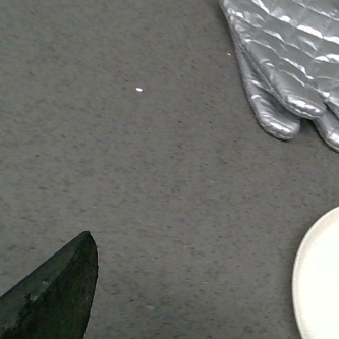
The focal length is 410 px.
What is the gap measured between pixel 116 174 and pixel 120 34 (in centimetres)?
18.9

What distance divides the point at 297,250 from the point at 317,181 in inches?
3.19

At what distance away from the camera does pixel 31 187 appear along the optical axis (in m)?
0.342

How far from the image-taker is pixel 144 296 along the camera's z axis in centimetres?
30.3

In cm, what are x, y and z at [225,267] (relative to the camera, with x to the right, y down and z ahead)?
(4.5, 7.8, 32.2)

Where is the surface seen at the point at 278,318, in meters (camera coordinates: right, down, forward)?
(0.084, 0.114, 0.303)

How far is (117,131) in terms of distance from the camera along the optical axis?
386mm

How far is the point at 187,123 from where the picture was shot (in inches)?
15.88

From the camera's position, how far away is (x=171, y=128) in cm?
39.7

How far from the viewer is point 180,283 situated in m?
0.311

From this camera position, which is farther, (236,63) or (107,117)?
(236,63)

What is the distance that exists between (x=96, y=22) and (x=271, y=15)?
20.3 centimetres

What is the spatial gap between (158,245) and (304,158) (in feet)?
0.581

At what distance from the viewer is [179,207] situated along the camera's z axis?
34.7cm

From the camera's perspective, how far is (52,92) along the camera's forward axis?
0.404m

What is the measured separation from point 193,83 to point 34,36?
0.563 feet

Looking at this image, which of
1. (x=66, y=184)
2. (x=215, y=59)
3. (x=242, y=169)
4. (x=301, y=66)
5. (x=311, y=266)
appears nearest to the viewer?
(x=311, y=266)

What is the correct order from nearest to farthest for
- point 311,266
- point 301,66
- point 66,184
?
point 311,266 < point 66,184 < point 301,66

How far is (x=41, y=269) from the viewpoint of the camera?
0.088 metres

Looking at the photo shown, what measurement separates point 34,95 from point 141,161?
0.400ft

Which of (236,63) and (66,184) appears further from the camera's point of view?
(236,63)

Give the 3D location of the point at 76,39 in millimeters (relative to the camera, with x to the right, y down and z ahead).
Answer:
(-98, -140, 451)
